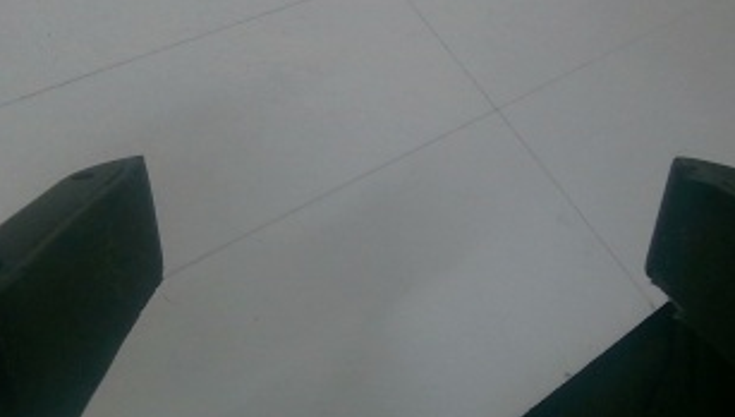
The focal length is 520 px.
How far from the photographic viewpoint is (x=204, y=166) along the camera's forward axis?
203 mm

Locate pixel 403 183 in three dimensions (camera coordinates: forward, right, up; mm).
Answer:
(213, 15, 10)

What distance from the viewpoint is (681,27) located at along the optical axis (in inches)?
11.04

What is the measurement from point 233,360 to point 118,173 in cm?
10.9

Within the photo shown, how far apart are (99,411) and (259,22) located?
6.70 inches

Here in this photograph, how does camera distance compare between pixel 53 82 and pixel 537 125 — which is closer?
pixel 53 82

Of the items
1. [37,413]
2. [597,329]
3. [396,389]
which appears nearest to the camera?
[37,413]

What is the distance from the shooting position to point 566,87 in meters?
0.249

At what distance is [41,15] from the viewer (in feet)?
0.729

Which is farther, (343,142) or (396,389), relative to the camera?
(343,142)

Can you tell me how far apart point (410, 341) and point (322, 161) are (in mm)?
79

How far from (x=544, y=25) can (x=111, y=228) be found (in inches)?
9.70

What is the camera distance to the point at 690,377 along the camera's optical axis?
0.194m

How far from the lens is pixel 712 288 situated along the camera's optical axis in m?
0.080

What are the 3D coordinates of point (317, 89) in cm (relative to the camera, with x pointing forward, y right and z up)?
(22.7, -2.2, 5.1)

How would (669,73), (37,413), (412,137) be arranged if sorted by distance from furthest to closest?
(669,73)
(412,137)
(37,413)

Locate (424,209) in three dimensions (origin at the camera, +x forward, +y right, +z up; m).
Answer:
(0.209, 0.023, -0.001)

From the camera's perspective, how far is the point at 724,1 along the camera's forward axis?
296 millimetres

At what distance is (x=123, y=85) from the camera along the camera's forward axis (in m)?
0.213

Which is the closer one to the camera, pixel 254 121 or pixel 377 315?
pixel 377 315

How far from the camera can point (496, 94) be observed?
0.790ft

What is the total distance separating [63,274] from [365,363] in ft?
0.418

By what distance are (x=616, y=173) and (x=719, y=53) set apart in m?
0.111
